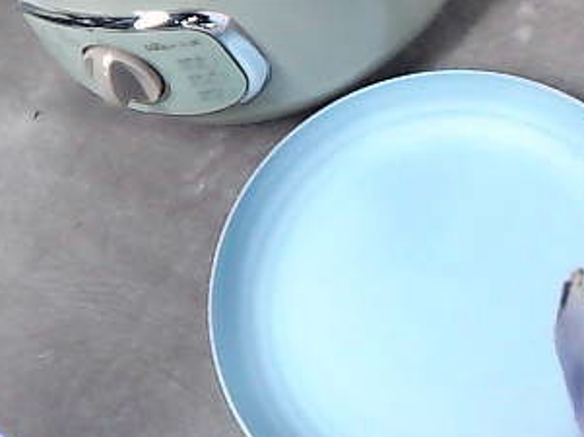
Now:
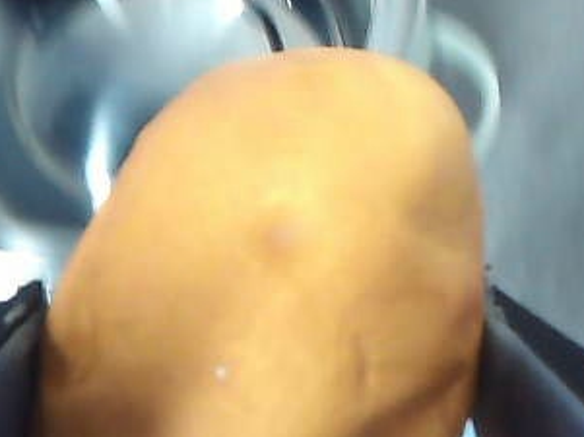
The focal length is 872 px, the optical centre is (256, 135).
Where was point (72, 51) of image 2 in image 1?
out of view
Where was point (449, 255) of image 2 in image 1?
moved
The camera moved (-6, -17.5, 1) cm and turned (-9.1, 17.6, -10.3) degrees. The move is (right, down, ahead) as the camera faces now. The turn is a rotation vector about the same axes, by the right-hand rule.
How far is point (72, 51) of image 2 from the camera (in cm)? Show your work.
In image 1: out of view, so can't triangulate
Estimated depth ≈ 44.8 cm
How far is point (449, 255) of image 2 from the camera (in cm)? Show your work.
In image 1: it moved, so can't triangulate
Estimated depth ≈ 10.9 cm
